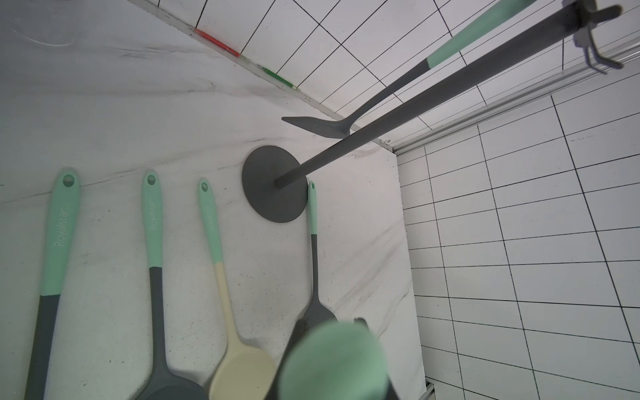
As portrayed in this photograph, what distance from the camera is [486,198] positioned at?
0.616 meters

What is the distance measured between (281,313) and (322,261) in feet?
0.410

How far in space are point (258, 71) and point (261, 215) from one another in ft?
0.893

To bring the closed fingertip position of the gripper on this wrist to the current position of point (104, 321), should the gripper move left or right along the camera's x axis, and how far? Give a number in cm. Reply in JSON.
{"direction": "left", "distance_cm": 23.5}

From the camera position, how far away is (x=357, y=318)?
503mm

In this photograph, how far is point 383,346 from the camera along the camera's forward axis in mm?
544

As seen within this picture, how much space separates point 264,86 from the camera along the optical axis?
1.459 feet

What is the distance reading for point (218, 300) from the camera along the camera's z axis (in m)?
0.313

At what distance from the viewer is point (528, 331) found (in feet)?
1.702

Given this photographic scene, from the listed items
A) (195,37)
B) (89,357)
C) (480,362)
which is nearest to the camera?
(89,357)

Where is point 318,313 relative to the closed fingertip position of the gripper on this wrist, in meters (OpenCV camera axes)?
(-0.024, 0.146, 0.324)

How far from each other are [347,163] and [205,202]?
0.368 meters

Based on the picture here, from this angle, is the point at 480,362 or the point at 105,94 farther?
the point at 480,362

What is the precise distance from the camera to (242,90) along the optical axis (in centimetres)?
40.7

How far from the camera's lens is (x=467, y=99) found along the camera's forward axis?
0.587 metres

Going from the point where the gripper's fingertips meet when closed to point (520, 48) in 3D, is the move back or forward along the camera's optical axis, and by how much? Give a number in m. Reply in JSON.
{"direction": "forward", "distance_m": 0.085}

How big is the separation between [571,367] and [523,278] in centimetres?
17.3

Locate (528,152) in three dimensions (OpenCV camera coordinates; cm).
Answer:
(49.5, -11.5, 56.5)

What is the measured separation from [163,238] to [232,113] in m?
0.215

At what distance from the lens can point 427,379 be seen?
65.3 centimetres

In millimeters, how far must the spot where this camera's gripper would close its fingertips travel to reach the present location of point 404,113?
225

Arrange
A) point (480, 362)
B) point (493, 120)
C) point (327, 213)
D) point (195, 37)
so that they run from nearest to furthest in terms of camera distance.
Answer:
point (195, 37)
point (327, 213)
point (480, 362)
point (493, 120)

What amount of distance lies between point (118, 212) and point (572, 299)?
81.1cm

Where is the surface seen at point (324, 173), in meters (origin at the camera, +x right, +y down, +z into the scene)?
(-0.014, -0.059, 0.524)

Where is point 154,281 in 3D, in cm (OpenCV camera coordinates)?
(-20.5, 8.8, 26.0)

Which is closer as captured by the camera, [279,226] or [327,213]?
[279,226]

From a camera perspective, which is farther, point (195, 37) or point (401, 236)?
point (401, 236)
